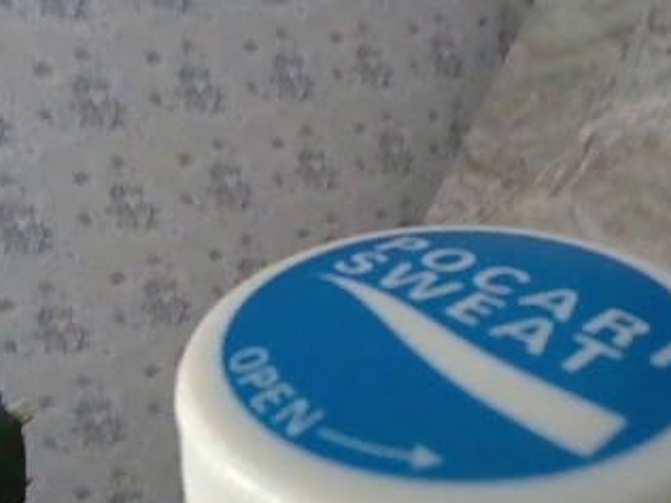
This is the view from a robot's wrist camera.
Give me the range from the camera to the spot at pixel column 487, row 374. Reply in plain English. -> From the lens, the spot at pixel column 487, row 374 is about 6.0 centimeters away.
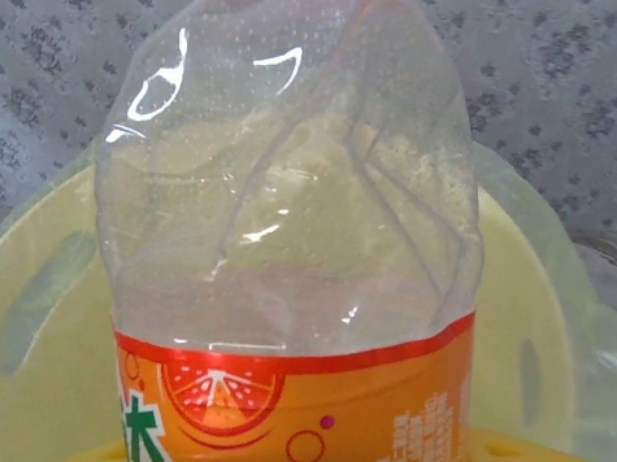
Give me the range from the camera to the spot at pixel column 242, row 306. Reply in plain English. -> From the lens, the spot at pixel column 242, row 306 is about 6.2 centimeters away.
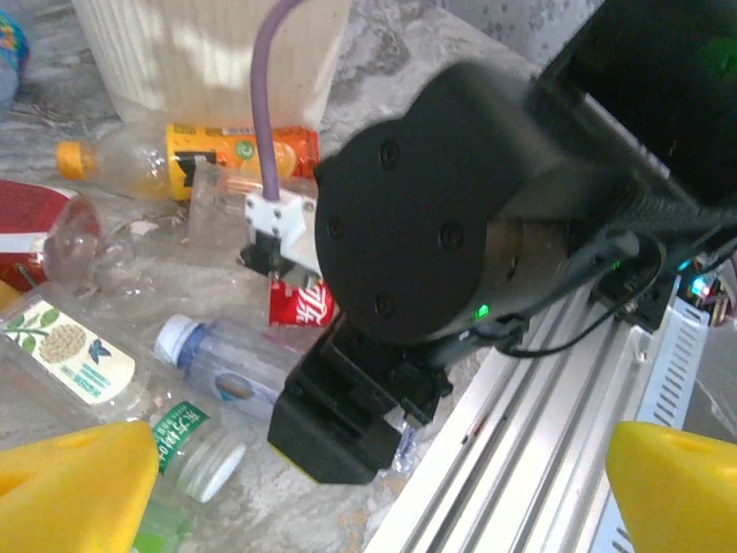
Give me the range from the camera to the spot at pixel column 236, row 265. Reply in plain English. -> From the lens, the spot at pixel column 236, row 265 is about 37.6 centimeters away.
